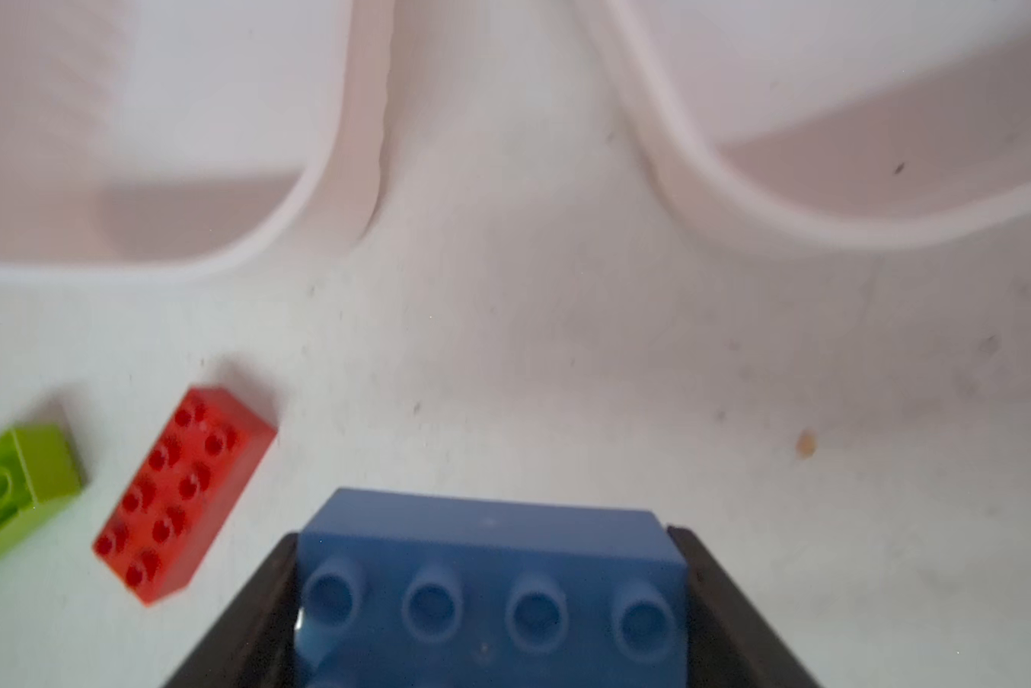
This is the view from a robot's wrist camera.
With the photo rotated by two full turns, is the lime green lego at column 17, row 482 to the left or right of the studs-up blue brick at column 489, row 616?
Left.
To move the view from the lime green lego at column 17, row 482 over to the studs-up blue brick at column 489, row 616, should the camera pan right or left?
Right.
Splitting the image down the middle, would the right piece hold less or more of the white tub at column 900, row 53 than the left piece?
More.
Using a depth slice that isolates whichever of the studs-up blue brick at column 489, row 616 and the lime green lego at column 17, row 482 is nearer, would the slice contain the lime green lego at column 17, row 482?
No.
